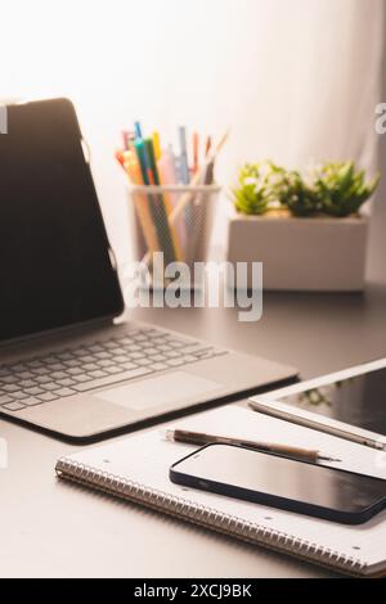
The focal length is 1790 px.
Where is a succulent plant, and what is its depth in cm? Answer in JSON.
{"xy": [303, 189], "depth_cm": 184.5}
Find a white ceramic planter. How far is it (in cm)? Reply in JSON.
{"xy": [303, 251], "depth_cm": 183.7}
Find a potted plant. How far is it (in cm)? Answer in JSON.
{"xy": [303, 225], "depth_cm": 183.1}
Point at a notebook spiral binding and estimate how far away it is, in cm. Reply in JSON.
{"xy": [205, 517], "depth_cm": 130.4}
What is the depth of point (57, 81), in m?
2.056
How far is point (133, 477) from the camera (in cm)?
134.8
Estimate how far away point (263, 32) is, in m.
2.313
